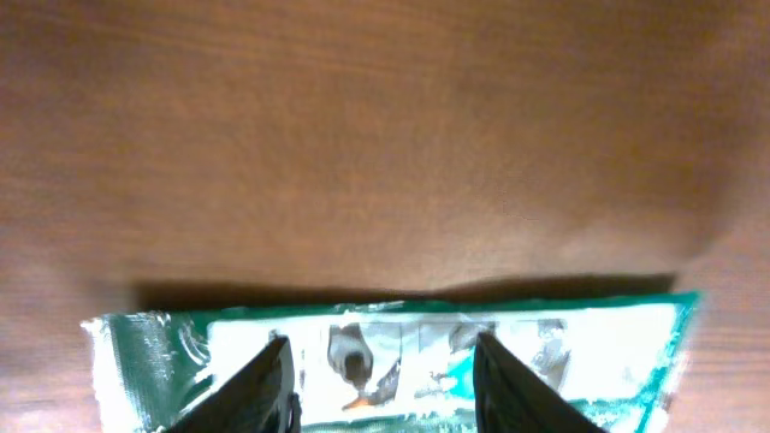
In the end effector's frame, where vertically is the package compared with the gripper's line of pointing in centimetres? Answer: Down 7.0 centimetres.
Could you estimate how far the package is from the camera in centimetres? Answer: 18.8 centimetres.
